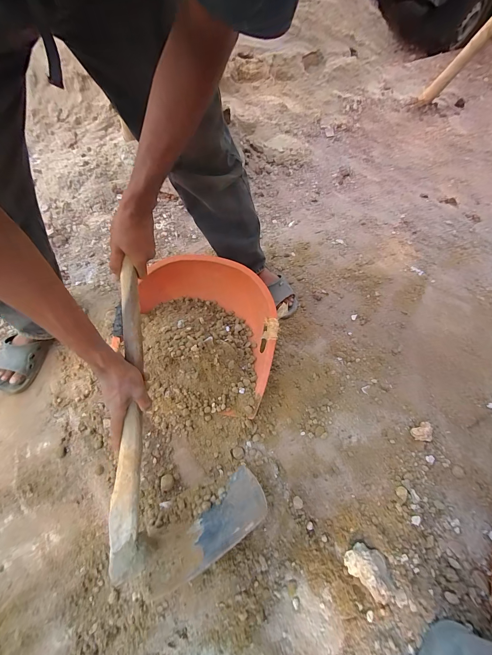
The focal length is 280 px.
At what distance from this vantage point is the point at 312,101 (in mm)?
1566

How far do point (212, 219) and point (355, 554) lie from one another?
0.853 m

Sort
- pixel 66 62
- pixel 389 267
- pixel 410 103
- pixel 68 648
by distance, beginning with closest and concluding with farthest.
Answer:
pixel 68 648 < pixel 389 267 < pixel 66 62 < pixel 410 103

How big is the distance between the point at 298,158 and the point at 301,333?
97.1 centimetres

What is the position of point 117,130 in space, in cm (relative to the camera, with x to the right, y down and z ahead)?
(-52.9, -81.3, 116.0)

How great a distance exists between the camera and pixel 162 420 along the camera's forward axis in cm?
67.3

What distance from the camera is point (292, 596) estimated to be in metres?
0.553

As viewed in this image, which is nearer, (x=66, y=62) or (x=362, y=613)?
(x=362, y=613)

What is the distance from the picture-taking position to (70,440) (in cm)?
68.2

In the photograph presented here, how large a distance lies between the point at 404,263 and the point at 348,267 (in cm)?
22.7

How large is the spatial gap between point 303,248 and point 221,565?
97.7 centimetres

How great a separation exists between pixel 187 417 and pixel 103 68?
698 millimetres

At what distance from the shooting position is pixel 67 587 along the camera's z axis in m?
0.546

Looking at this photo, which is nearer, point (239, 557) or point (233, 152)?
point (239, 557)

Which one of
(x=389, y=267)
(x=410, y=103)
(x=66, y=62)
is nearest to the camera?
(x=389, y=267)

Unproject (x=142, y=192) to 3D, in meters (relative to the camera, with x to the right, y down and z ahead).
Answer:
(-0.155, -0.202, 0.420)

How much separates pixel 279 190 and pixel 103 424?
113.6 cm

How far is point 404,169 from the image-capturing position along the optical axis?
141.2 cm

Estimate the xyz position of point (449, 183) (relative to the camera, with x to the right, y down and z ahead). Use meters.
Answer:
(0.967, -0.688, 1.338)

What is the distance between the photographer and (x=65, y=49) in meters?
1.151

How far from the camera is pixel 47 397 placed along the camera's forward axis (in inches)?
29.48

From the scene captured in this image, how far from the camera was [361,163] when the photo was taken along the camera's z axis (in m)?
1.432

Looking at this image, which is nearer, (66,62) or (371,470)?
(371,470)
